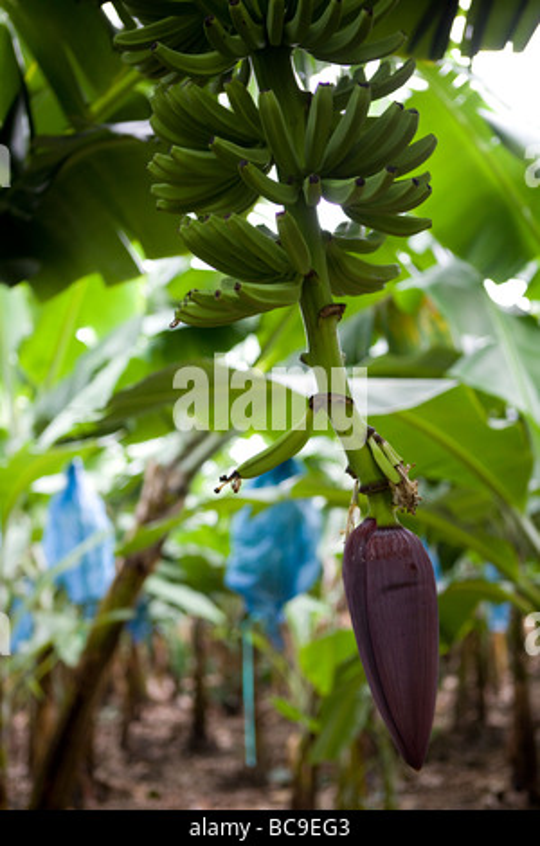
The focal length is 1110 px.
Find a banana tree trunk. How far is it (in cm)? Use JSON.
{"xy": [107, 634], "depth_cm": 443.4}
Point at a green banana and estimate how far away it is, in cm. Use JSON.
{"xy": [227, 251], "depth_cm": 155.3}
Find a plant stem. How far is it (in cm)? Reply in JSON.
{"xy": [323, 296], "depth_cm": 146.1}
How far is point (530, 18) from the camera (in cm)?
220.8
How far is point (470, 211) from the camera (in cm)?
383.0
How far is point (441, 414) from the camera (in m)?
3.814
